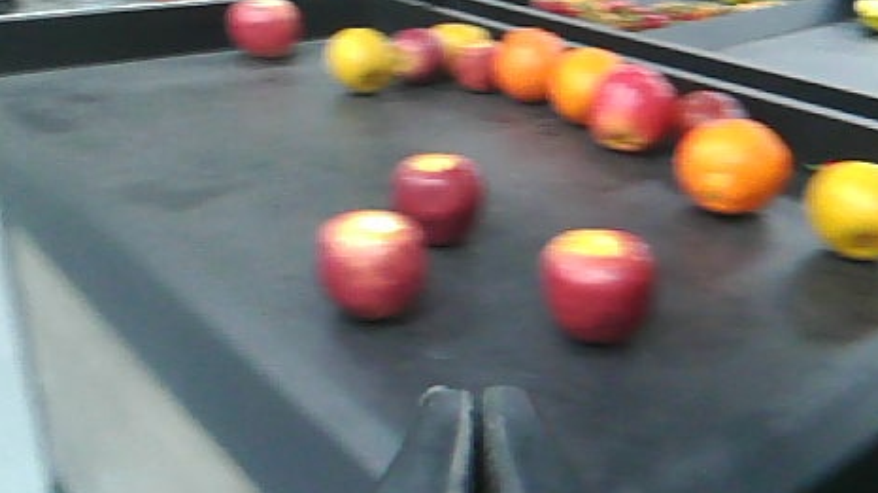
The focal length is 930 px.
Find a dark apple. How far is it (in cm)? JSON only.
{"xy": [595, 272], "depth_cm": 63.4}
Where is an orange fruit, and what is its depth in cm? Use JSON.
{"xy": [733, 165], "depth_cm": 85.8}
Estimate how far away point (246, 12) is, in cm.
135.8
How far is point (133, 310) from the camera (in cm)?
64.2
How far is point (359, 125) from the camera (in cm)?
112.3
